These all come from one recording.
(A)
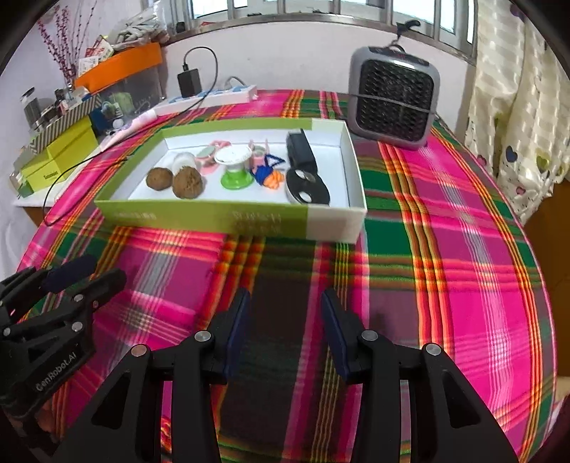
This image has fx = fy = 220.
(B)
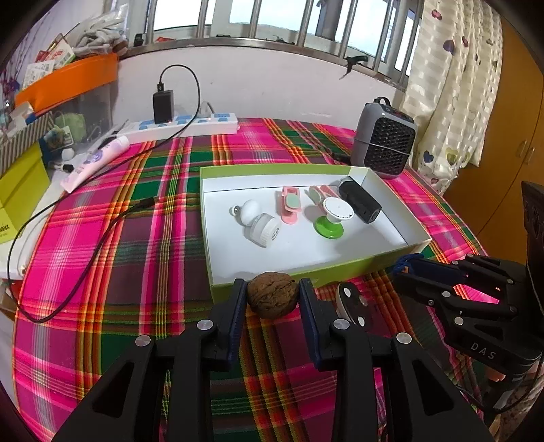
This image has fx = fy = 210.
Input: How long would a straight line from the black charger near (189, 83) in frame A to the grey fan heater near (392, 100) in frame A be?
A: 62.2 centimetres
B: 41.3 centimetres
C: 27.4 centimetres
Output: B
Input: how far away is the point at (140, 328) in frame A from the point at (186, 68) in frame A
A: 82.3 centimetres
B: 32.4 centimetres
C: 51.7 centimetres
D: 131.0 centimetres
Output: C
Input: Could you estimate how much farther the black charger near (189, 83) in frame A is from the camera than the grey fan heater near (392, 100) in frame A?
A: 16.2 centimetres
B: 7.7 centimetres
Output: A
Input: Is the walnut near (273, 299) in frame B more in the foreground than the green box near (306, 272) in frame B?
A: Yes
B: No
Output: A
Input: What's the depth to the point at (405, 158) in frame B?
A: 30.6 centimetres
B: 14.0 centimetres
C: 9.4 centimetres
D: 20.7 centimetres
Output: A
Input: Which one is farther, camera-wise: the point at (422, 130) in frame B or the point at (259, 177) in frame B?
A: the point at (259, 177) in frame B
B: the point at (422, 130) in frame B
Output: B
